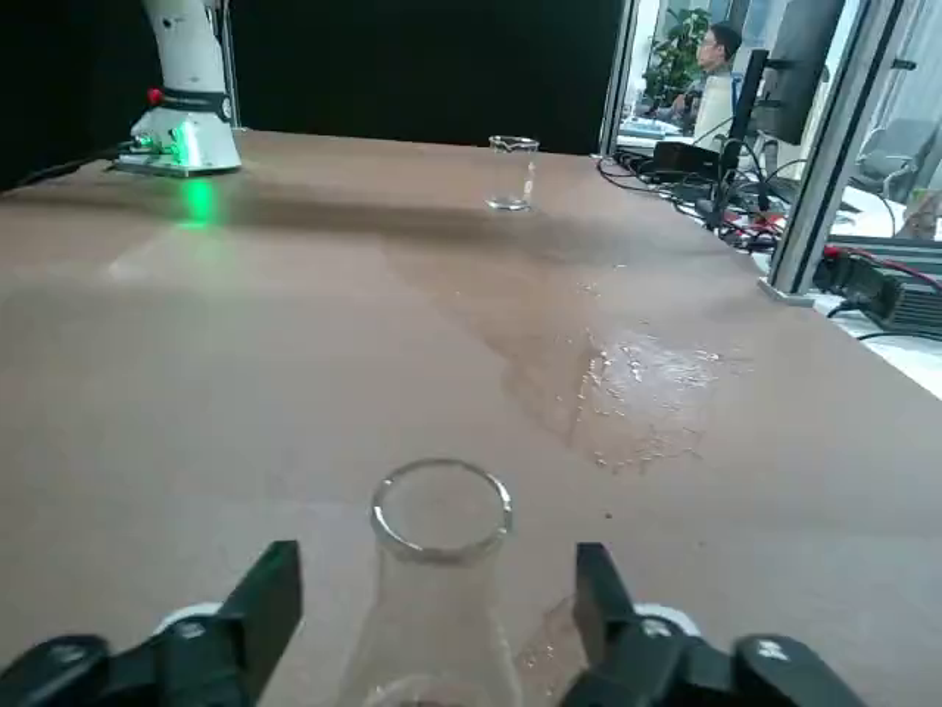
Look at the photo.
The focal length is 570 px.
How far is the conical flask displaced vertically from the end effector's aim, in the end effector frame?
down 3.6 inches
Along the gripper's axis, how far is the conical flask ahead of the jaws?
3.8 inches
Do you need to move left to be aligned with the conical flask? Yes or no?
yes
